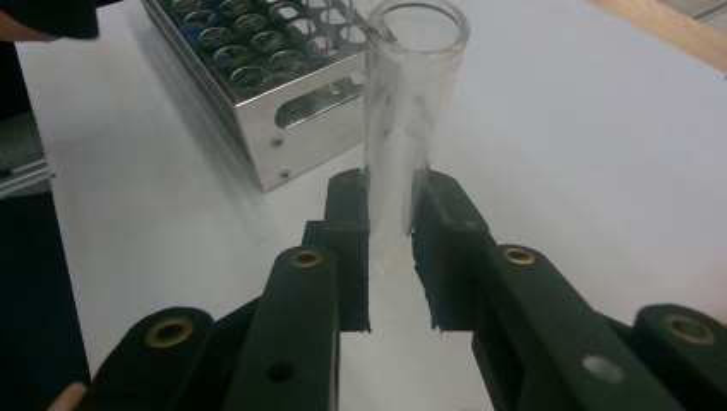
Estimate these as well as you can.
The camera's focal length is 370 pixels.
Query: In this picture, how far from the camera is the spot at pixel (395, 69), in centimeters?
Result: Approximately 6.2 cm
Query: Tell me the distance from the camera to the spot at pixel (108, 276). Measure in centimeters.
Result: Approximately 21.7 cm
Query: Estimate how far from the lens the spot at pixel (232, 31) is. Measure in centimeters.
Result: Approximately 22.1 cm
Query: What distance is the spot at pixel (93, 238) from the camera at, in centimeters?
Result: Approximately 23.1 cm
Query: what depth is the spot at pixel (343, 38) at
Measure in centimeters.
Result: Approximately 21.8 cm
